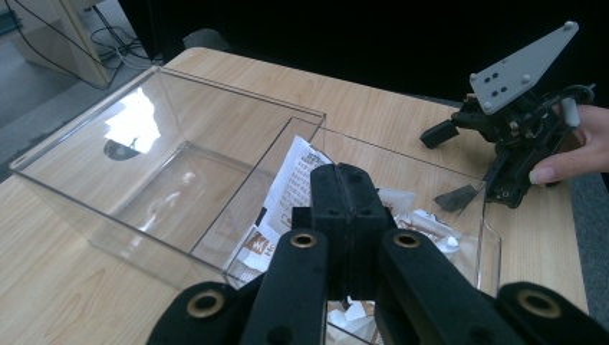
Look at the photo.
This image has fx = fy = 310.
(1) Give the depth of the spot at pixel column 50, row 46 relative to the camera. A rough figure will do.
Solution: About 135 centimetres from the camera.
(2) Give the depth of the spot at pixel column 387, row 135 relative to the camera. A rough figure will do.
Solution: About 40 centimetres from the camera.
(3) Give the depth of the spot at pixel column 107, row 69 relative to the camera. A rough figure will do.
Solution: About 150 centimetres from the camera.
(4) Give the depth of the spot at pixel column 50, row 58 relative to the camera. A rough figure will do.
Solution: About 141 centimetres from the camera.
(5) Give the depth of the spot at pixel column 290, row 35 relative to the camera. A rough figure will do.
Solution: About 104 centimetres from the camera.
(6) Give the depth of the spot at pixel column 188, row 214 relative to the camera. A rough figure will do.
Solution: About 33 centimetres from the camera.
